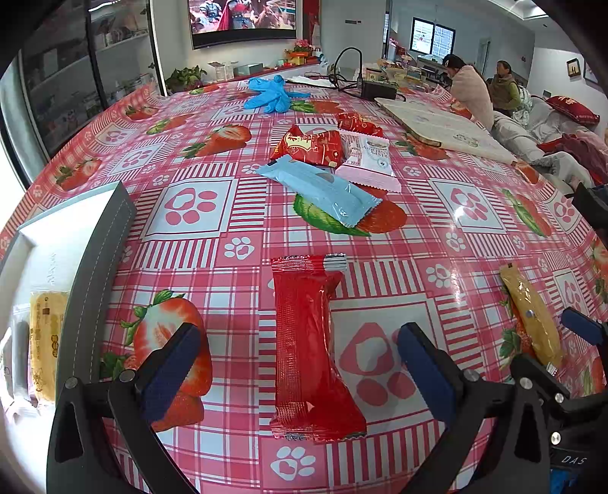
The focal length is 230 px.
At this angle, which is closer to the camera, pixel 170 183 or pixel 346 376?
pixel 346 376

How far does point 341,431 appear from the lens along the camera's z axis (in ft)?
0.23

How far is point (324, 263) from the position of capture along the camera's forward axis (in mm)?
120

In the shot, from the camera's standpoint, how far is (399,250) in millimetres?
141

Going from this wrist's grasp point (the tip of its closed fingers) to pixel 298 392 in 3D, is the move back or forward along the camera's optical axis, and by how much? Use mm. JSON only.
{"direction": "back", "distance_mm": 51}

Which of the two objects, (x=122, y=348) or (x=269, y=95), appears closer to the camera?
(x=122, y=348)

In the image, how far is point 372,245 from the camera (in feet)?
0.47

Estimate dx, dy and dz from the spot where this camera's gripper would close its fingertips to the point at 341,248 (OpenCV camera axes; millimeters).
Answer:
(27, -42, 11)

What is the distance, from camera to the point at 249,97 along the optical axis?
35.0 centimetres

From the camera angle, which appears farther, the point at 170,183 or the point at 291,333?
the point at 170,183

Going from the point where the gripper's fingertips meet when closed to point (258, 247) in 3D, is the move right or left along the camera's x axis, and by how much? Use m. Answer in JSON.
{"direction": "left", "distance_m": 0.024}

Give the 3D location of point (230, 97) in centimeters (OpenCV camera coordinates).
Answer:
(-13.8, -32.8, 37.5)

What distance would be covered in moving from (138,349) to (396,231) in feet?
0.59

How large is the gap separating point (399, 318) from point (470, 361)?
53mm

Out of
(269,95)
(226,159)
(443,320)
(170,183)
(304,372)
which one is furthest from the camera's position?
(269,95)

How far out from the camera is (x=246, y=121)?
0.27m

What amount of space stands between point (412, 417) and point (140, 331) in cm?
15.0

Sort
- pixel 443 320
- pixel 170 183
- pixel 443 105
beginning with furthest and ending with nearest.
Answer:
1. pixel 443 105
2. pixel 170 183
3. pixel 443 320

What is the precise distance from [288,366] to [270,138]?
232 mm

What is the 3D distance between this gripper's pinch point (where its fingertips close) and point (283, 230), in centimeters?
5.8

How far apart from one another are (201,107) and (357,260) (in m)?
0.42

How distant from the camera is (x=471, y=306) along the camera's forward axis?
0.12m

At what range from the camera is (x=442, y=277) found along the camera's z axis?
0.13 m

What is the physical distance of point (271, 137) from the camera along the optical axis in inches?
9.30

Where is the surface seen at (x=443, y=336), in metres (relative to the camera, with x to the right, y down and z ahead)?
(0.080, 0.043, 0.106)

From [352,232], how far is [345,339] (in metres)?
0.07

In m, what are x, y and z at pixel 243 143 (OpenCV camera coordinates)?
(-0.060, -0.127, 0.228)
